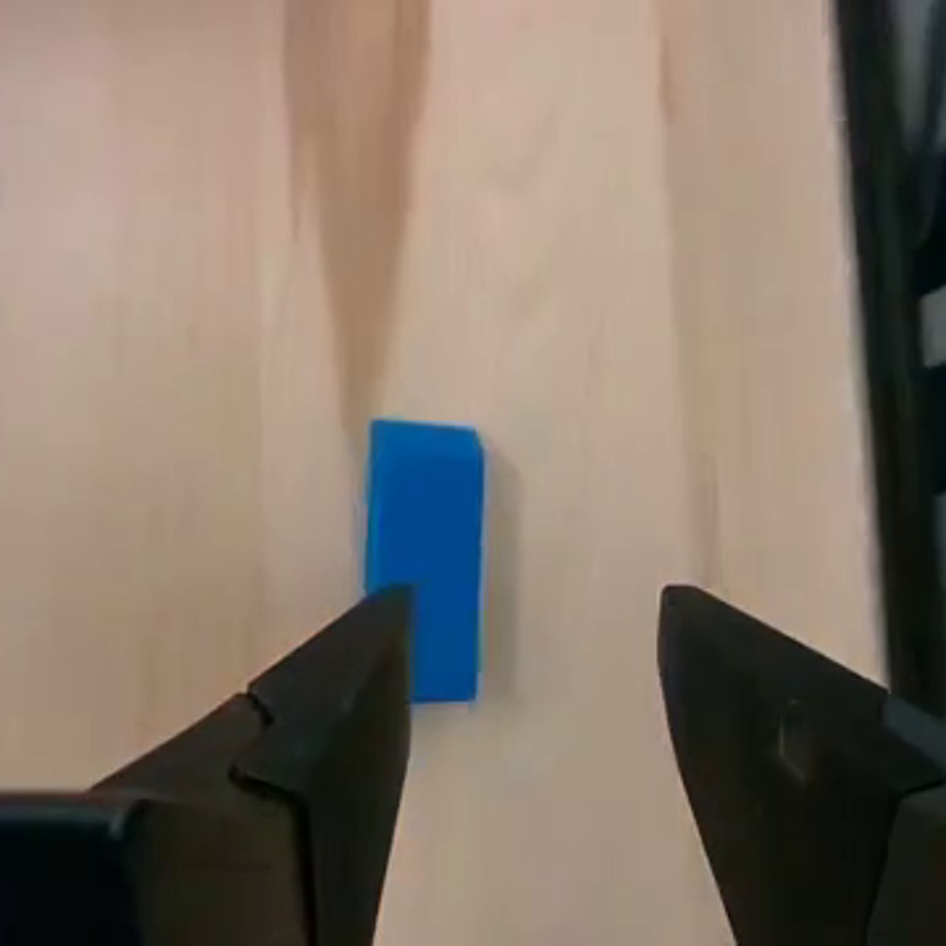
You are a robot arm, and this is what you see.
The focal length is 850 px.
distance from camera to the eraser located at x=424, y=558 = 138 millimeters
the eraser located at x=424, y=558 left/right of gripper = Left
